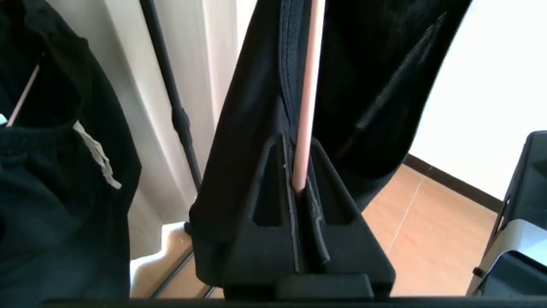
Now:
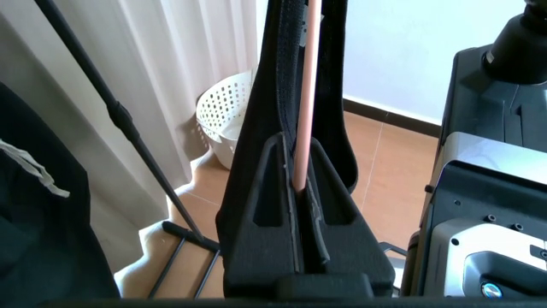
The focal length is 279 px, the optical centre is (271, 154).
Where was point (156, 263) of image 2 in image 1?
[170, 261]
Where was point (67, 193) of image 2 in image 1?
[119, 185]
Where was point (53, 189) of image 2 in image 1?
[109, 180]
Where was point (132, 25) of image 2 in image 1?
[208, 39]
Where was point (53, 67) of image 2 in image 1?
[134, 65]
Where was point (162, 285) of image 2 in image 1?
[170, 283]
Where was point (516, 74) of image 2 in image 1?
out of view
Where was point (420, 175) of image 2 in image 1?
[454, 239]
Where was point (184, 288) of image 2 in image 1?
[191, 290]
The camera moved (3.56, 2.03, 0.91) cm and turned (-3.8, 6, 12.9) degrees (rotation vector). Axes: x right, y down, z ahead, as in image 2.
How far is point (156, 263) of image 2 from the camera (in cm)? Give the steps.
Same point in image 1: (170, 261)
Lens distortion: small
Corrected for the turn = (170, 261) rotated by (3.8, -6, -12.9) degrees = (164, 267)
Parallax in x = 164 - 156 = 8 px, too small to triangulate
Estimated depth ≈ 116.4 cm
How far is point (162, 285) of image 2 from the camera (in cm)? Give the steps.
Same point in image 1: (170, 283)
Lens distortion: small
Corrected for the turn = (170, 283) rotated by (3.8, -6, -12.9) degrees = (170, 288)
Parallax in x = 170 - 162 = 8 px, too small to triangulate
Estimated depth ≈ 111.6 cm
